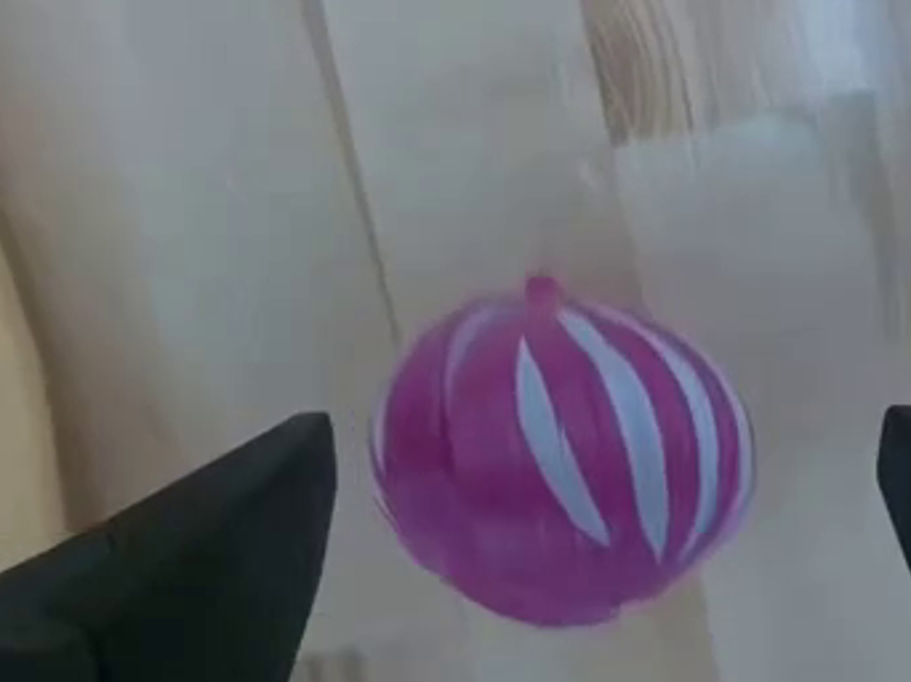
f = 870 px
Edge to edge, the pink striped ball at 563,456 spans 2 in.
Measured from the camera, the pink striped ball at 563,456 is 4 in away.
